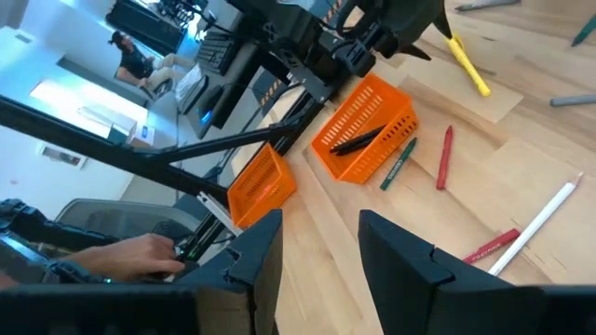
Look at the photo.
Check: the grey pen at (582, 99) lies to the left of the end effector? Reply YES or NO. NO.
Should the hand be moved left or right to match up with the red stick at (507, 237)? Right.
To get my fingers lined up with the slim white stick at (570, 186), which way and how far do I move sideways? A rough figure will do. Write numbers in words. Right by twenty-five centimetres.
